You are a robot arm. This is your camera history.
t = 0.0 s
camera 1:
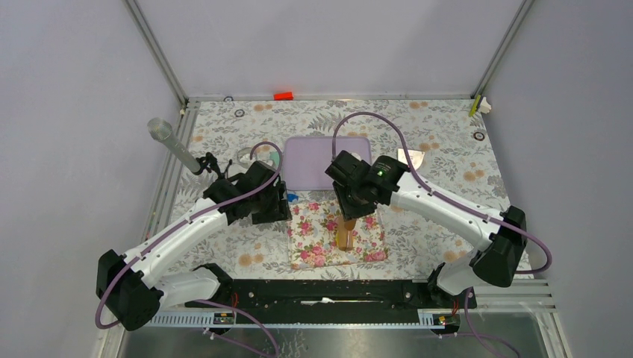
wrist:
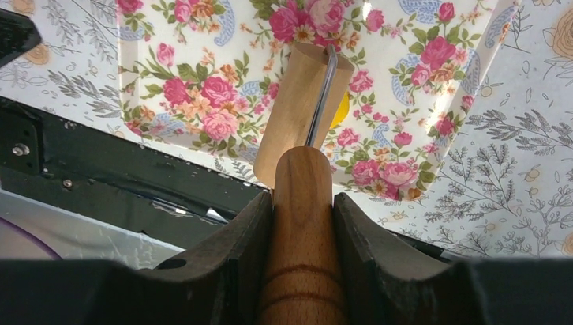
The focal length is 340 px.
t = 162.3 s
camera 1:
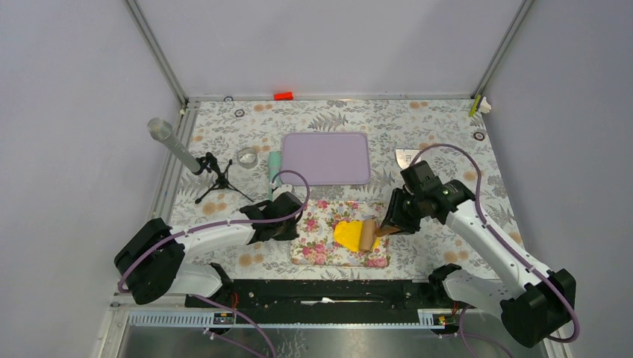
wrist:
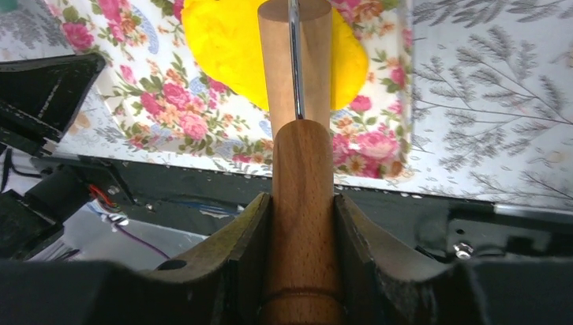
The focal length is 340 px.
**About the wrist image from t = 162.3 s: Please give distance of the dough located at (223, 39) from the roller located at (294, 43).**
100 mm

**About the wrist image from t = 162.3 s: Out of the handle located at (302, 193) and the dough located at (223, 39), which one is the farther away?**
the dough

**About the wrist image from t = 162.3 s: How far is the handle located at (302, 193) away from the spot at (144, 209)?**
430 mm

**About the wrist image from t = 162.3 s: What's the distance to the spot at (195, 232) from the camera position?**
481 mm

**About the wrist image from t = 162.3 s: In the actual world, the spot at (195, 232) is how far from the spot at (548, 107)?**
423 mm

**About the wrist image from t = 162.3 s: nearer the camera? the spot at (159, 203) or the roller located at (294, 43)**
the roller located at (294, 43)

